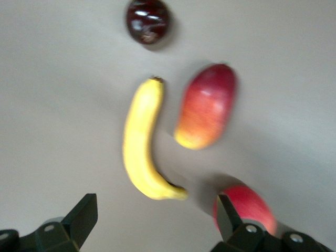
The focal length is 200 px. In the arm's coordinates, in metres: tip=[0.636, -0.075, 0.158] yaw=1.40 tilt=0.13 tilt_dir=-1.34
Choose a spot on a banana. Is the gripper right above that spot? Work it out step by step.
Banana: pixel (139, 141)
Where the gripper would land: (175, 153)
Error right in the image ≈ -0.048 m
Error up in the image ≈ 0.026 m
Image right, in the arm's axes = (cos(yaw), sin(yaw)) = (cos(1.40), sin(1.40)) = (0.170, 0.985)
Image up, in the arm's axes = (-sin(yaw), cos(yaw)) = (-0.985, 0.170)
Move = error right · image right + error up · image up = -0.048 · (0.170, 0.985) + 0.026 · (-0.985, 0.170) = (-0.034, -0.043) m
New position = tip + move = (0.636, -0.075) + (-0.034, -0.043) = (0.602, -0.118) m
Length of the move = √((-0.034)² + (-0.043)²) = 0.055 m
Lined up (within 0.02 m)? 0.055 ≥ 0.02, so no
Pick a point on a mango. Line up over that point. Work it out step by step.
Mango: pixel (205, 107)
Where the gripper would land: (175, 153)
Error right in the image ≈ 0.044 m
Error up in the image ≈ 0.074 m
Image right, in the arm's axes = (cos(yaw), sin(yaw)) = (cos(1.40), sin(1.40)) = (0.170, 0.985)
Image up, in the arm's axes = (-sin(yaw), cos(yaw)) = (-0.985, 0.170)
Move = error right · image right + error up · image up = 0.044 · (0.170, 0.985) + 0.074 · (-0.985, 0.170) = (-0.065, 0.056) m
New position = tip + move = (0.636, -0.075) + (-0.065, 0.056) = (0.571, -0.019) m
Length of the move = √((-0.065)² + 0.056²) = 0.086 m
Lined up before moving (within 0.02 m)? 0.086 ≥ 0.02, so no
